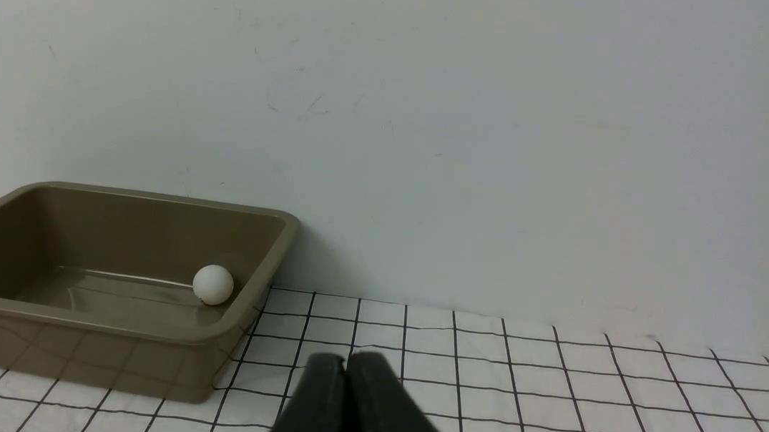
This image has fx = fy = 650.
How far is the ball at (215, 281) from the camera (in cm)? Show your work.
Actual size ≈ 3.9 cm
Edge pixels: (199, 298), (227, 270)
Apparent size = √((227 − 199)² + (298 − 270)²) = 40 px
Depth = focal length × actual size ÷ apparent size = 650 × 3.9 ÷ 40 = 63.4 cm
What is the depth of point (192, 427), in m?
0.51
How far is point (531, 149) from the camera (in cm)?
58.0
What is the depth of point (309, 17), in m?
0.57
